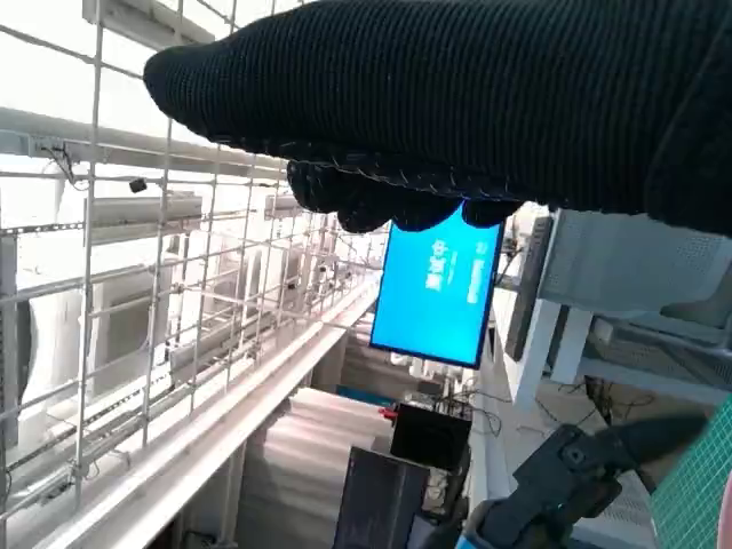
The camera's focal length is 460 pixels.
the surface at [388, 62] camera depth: 61 millimetres
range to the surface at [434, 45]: 60 millimetres
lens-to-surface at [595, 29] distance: 54 millimetres
